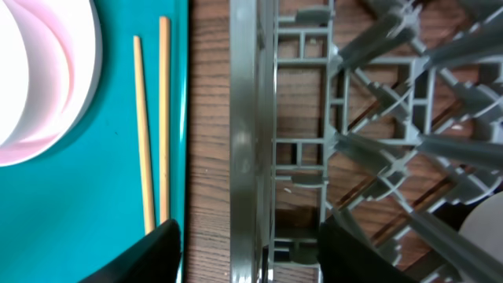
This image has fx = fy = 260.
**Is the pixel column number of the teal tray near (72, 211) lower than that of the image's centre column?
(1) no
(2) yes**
2

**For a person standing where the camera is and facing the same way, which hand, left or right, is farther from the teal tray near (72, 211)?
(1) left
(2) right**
2

